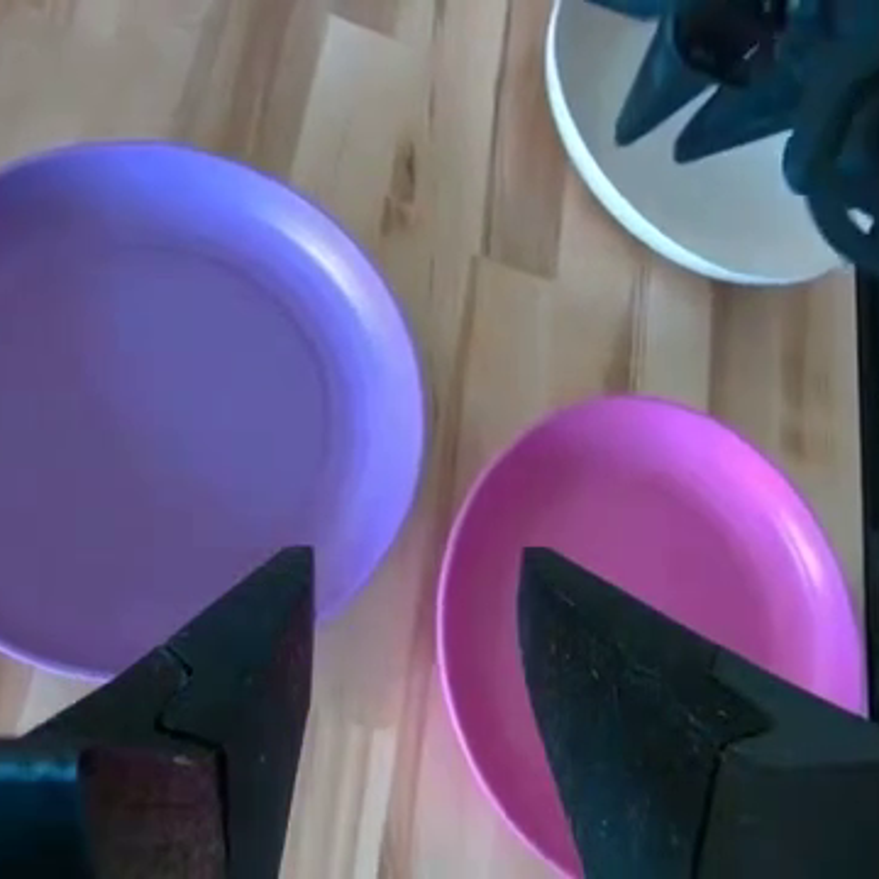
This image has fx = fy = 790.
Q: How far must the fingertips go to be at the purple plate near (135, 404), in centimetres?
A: 21.2cm
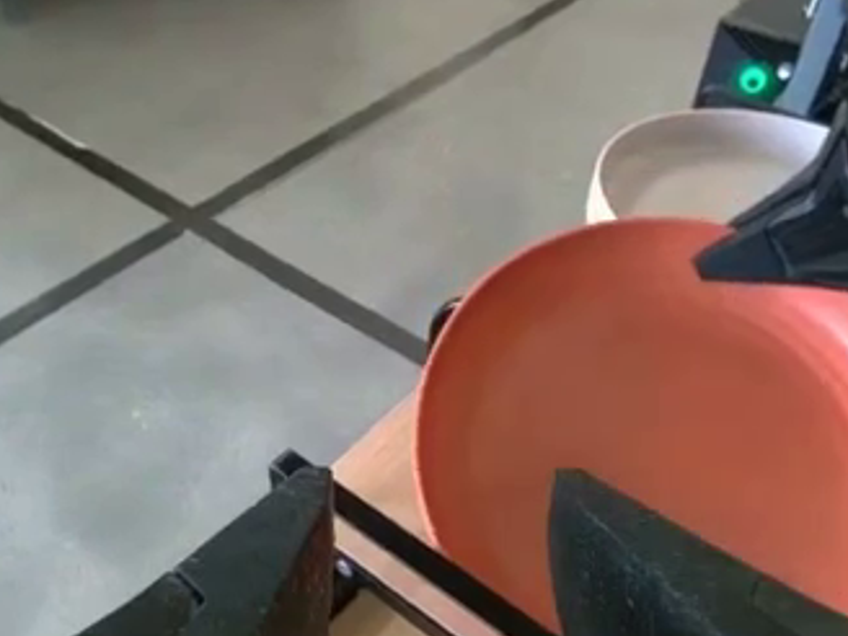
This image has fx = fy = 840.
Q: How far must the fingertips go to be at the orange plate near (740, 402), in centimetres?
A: 28.6cm
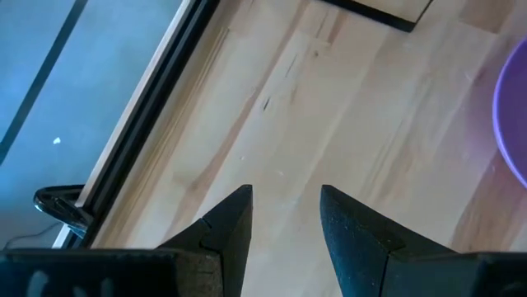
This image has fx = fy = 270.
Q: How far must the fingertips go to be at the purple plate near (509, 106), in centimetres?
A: 24.3cm
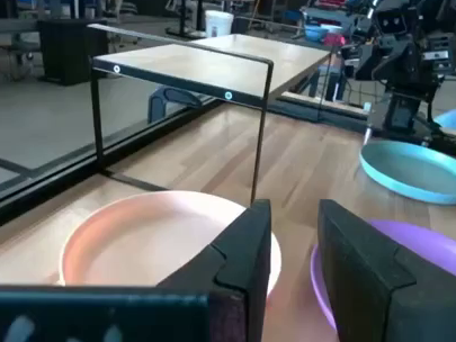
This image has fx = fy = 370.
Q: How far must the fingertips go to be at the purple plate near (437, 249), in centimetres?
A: 33.9cm
